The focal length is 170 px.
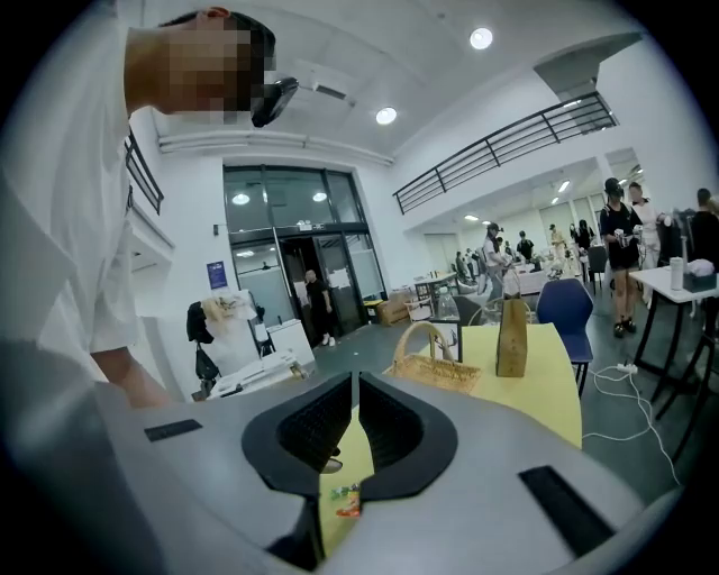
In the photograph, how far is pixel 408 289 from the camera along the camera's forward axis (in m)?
4.09

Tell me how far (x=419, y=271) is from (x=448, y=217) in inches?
72.41

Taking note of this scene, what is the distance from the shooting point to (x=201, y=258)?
2.22 meters

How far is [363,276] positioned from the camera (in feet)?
14.31

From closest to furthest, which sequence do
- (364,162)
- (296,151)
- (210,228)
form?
(210,228) < (296,151) < (364,162)

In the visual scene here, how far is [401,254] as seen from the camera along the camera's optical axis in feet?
15.62

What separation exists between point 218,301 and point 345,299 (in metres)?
2.58

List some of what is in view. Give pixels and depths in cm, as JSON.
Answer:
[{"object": "brown paper bag", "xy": [511, 336], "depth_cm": 42.6}]

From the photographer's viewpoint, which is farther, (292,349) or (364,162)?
(364,162)

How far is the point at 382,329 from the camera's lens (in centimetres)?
362.3

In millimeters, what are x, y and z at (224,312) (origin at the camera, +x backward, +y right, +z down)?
(-2109, -1939, 340)

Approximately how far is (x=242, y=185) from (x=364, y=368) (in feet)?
13.97

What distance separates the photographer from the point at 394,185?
4.91 m

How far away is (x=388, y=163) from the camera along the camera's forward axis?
4695mm

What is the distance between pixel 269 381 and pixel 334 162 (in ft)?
16.06

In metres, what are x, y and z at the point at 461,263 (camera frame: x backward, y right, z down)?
(-5.823, 3.955, -0.993)

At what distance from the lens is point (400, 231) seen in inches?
191.84

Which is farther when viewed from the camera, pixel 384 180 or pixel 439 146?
pixel 384 180
